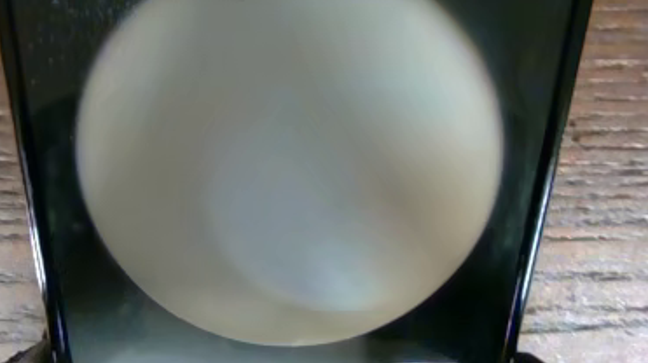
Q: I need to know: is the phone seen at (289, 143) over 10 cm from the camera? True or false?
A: False.
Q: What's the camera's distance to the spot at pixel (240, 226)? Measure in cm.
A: 7.8 cm.
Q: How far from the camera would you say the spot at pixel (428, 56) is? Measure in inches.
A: 2.8 in.
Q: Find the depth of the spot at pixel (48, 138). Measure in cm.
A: 7.4 cm.
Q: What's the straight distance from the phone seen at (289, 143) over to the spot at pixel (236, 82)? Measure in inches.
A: 0.4 in.
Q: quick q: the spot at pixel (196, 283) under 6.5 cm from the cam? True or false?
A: False.
